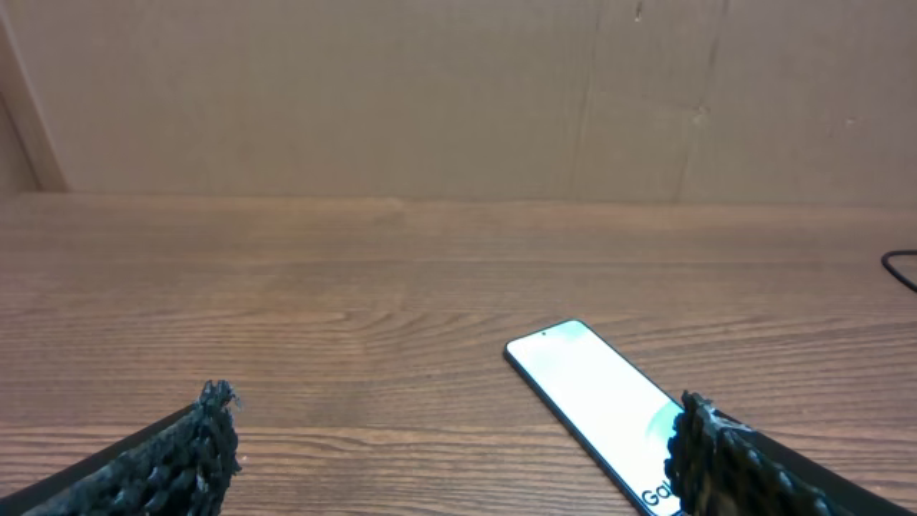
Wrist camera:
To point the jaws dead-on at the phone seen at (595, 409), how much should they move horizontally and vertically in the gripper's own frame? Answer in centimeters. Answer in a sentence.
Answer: The sideways and vertical offset from the gripper's axis to the phone seen at (595, 409) is 8.9 centimeters right and 15.1 centimeters down.
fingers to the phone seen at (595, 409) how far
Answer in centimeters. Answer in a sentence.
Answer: The fingertips are 23.7 centimeters from the phone seen at (595, 409).
